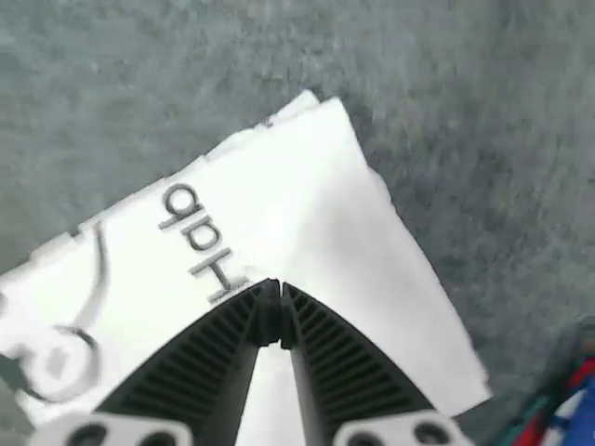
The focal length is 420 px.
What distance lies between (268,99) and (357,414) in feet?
0.438

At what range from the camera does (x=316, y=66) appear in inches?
7.01

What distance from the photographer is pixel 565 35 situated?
7.39 inches

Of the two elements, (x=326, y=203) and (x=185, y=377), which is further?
(x=326, y=203)

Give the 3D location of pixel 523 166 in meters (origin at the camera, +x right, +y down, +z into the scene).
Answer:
(0.098, -0.026, 0.190)

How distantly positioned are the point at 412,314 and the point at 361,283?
2.8 centimetres

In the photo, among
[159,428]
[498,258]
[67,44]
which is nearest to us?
[159,428]

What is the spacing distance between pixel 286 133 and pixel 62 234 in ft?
0.334

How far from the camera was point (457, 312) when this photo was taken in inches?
7.58

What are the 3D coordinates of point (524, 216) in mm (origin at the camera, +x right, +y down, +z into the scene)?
(99, -3, 192)

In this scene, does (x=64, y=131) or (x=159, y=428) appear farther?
(x=64, y=131)

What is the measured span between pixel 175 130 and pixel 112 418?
4.98 inches

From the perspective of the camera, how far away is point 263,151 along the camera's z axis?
0.587ft

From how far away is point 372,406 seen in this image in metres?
0.083

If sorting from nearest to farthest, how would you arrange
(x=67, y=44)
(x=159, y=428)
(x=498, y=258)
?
(x=159, y=428) < (x=67, y=44) < (x=498, y=258)

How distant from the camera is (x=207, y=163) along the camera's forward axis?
0.581ft

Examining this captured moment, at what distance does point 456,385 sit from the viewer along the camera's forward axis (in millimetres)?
195

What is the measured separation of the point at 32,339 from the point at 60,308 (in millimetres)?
18

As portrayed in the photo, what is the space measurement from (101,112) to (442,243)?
0.155 metres

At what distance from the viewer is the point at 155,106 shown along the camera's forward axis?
0.173m

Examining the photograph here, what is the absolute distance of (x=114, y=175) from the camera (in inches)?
6.84

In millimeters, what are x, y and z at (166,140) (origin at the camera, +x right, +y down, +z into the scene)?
(-58, -34, 175)

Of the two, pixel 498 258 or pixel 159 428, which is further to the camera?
pixel 498 258
